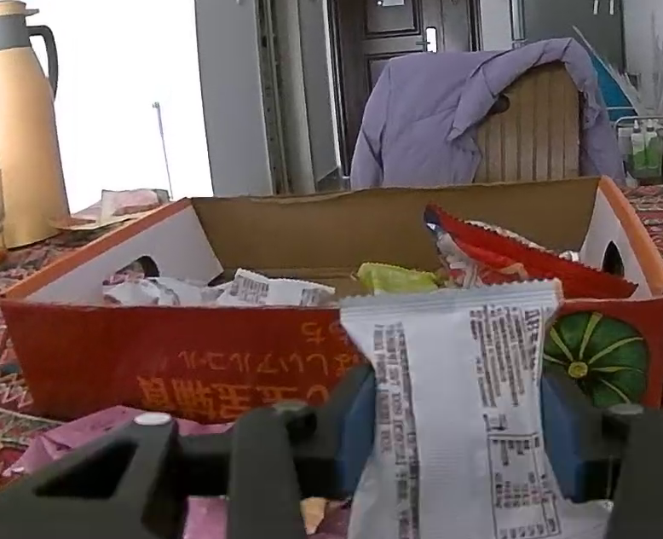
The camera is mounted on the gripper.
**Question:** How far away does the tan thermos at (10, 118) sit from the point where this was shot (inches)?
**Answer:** about 27.8in

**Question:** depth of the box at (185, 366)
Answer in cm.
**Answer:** about 28.0cm

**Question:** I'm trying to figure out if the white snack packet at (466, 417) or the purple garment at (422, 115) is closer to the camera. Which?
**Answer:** the white snack packet

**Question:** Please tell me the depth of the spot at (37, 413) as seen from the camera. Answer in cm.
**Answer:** about 33.3cm

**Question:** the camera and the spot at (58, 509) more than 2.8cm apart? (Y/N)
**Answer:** Y

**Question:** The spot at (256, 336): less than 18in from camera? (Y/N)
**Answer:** Y

